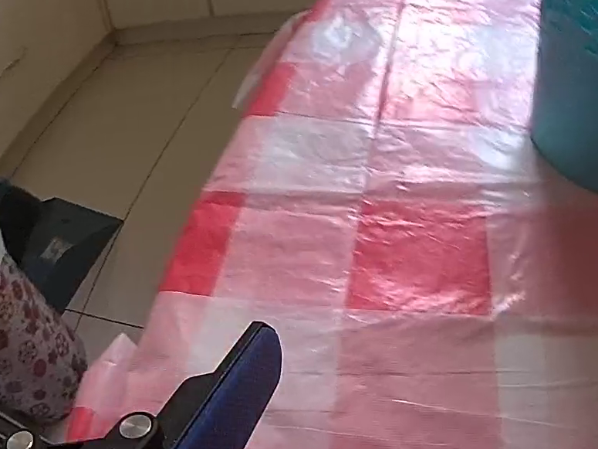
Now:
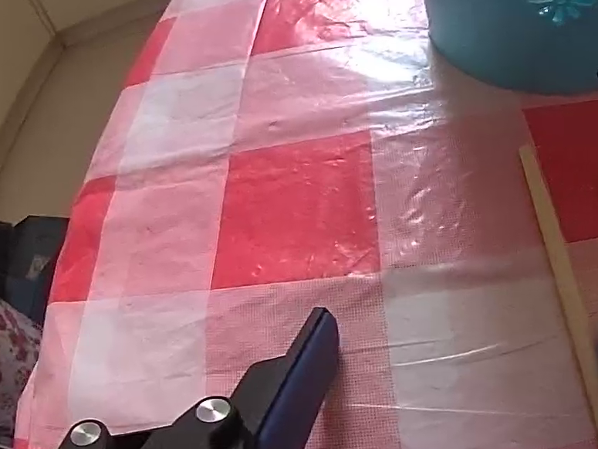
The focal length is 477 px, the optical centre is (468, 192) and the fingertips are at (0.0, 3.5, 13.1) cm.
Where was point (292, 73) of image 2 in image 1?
[415, 142]
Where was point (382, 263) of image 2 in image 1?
[493, 309]
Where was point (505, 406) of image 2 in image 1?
[582, 424]
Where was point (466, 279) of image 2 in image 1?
[557, 329]
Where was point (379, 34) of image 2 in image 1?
[489, 125]
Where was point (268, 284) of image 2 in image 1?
[398, 311]
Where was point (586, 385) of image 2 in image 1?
out of view
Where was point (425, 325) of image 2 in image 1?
[525, 359]
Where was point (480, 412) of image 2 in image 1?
[563, 426]
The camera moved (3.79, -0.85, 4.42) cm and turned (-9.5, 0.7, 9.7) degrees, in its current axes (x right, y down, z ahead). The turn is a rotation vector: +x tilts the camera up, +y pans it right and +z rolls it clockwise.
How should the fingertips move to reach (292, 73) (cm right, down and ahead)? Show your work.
In image 1: (415, 142)
Lens distortion: too large to triangulate
Depth: about 18.6 cm
Right of the camera: about -7.4 cm
Down from the camera: about -5.0 cm
Offset = (right, down, depth) - fingertips = (-7.4, -5.0, 18.6) - (0.0, 3.5, 13.1) = (-7.4, -8.5, 5.5) cm
Would the fingertips close on that exact spot? no
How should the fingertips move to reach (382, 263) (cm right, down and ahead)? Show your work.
In image 1: (493, 309)
Lens distortion: small
With the camera's turn undone = (493, 309) rotated by (9.5, -0.7, -9.7) degrees = (499, 223)
Disparity in x = 499 - 382 = 117 px
Pixels from centre = 499 - 468 = 31 px
Depth = (focal length * move right - pixels from centre * move ahead) / disparity = (477 * 3.79 - 31 * 4.42) / 117 = (1807.83 - 137.02) / 117 = 1670.81 / 117 = 14.3 cm
Right of the camera = (x - centre x) * depth / focal length = (382 - 468) * 14.3 / 477 = -2.6 cm
Down from the camera = (y - centre y) * depth / focal length = (263 - 192) * 14.3 / 477 = 2.1 cm
Offset = (right, down, depth) - fingertips = (-2.6, 2.1, 14.3) - (0.0, 3.5, 13.1) = (-2.6, -1.4, 1.2) cm
Would the fingertips close on that exact spot? no
